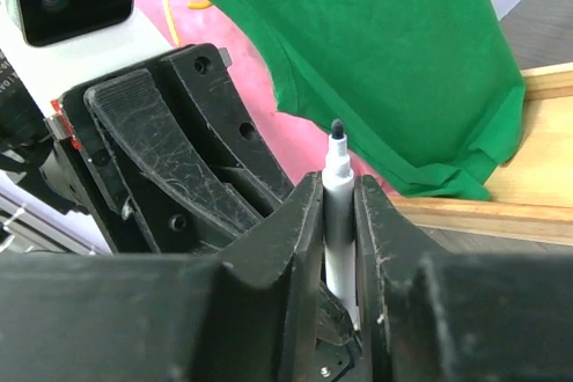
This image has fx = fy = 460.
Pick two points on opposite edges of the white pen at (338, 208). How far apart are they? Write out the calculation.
True size ≈ 6.0 cm
Edge pixels: (336, 120), (341, 301)
Size in the image = √((341 - 336)² + (301 - 120)²) = 181 px
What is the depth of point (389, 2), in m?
0.49
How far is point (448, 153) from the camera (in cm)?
61.5
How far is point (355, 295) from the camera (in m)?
0.14
